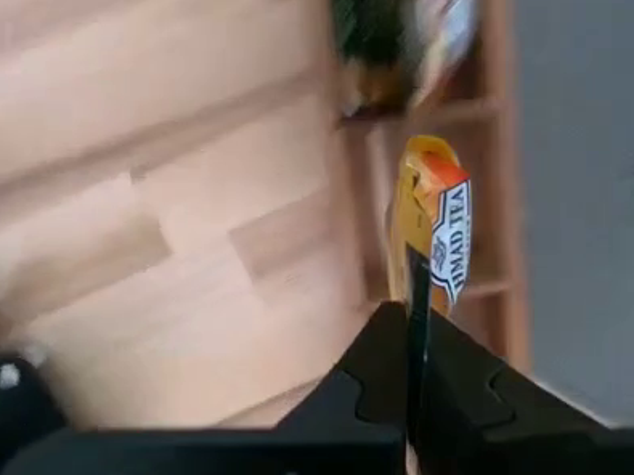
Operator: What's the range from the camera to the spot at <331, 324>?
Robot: Roughly 27.9 centimeters from the viewpoint.
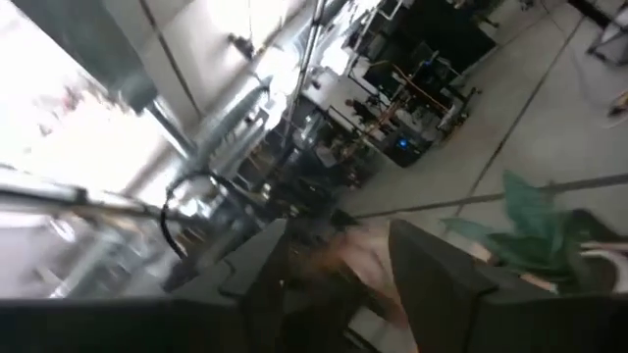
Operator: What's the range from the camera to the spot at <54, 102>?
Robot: Roughly 232.4 centimeters from the viewpoint.
